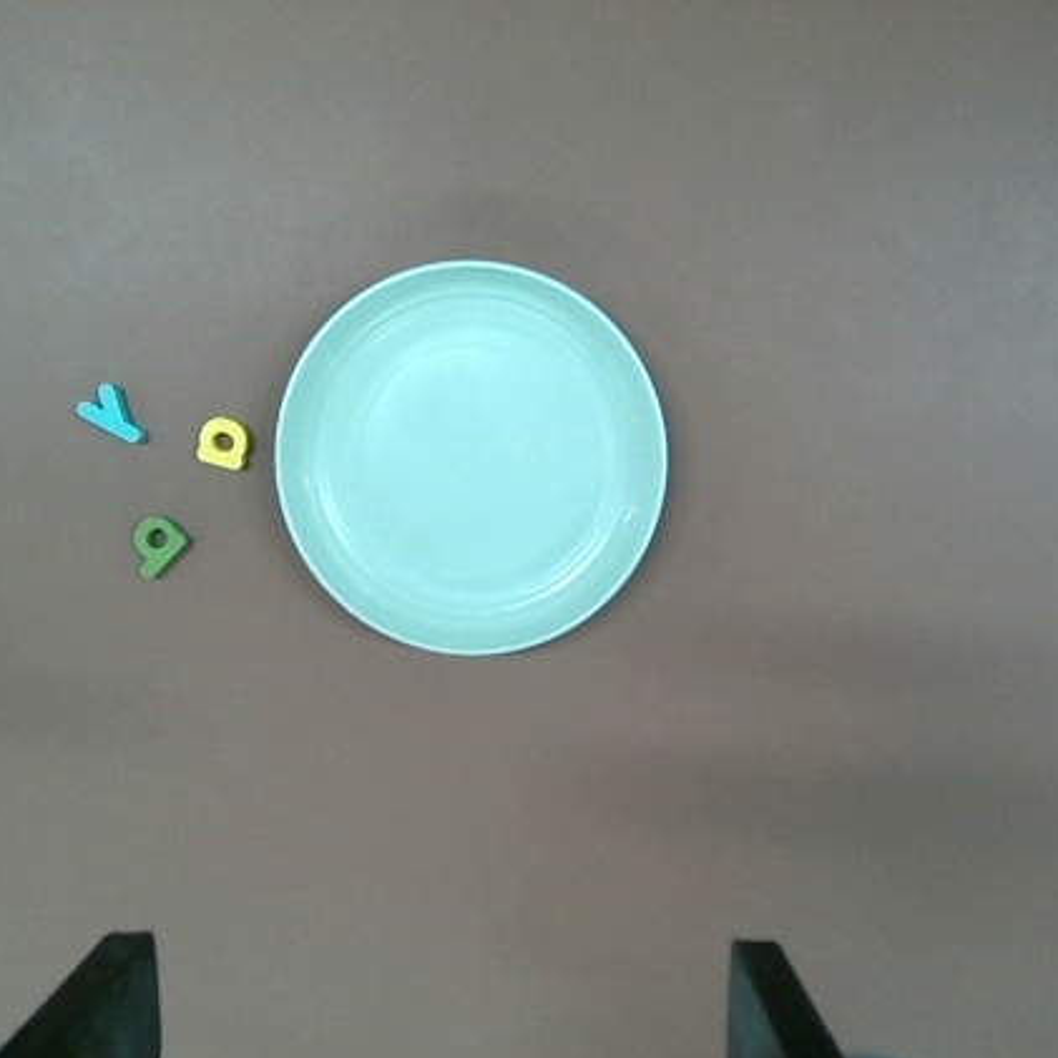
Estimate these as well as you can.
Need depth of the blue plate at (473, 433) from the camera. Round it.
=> 0.51 meters.
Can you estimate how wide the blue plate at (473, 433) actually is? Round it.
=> 0.20 meters.
